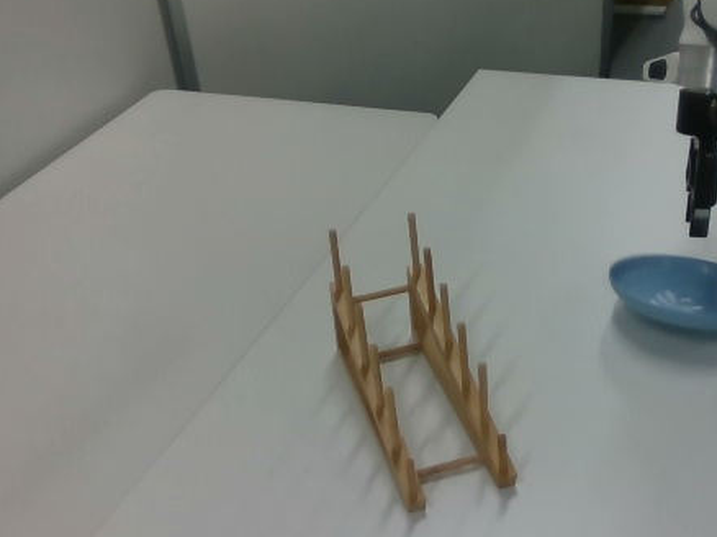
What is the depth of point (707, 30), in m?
1.046
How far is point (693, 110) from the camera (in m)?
1.175
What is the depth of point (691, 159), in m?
1.203
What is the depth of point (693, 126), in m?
1.181
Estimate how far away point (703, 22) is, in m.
1.048
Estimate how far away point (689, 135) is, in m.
1.187
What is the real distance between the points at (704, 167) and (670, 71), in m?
0.130
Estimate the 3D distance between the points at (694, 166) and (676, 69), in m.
0.116
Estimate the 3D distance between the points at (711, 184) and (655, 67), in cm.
16.7
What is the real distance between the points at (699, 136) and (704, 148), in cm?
1.5
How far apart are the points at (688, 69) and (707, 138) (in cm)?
8.3
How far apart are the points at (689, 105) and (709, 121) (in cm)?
3.1
